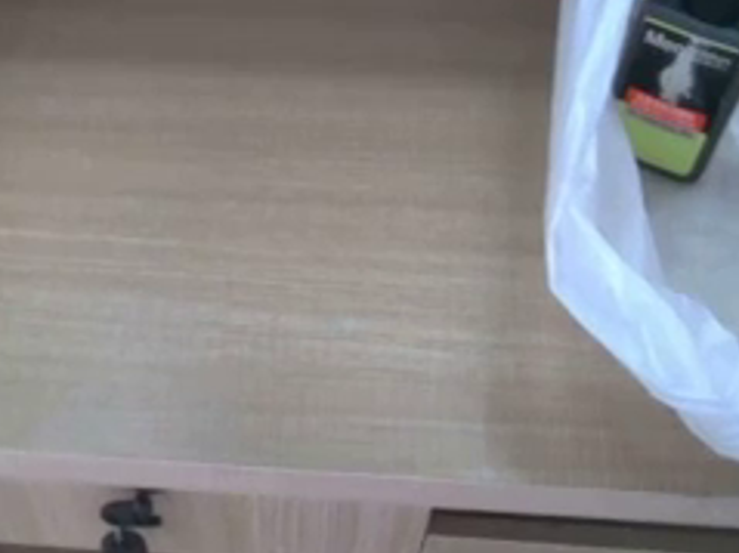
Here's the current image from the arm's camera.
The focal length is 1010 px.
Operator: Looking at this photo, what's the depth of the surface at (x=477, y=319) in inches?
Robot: 19.9in
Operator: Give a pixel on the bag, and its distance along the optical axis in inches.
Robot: (x=731, y=381), 15.4in
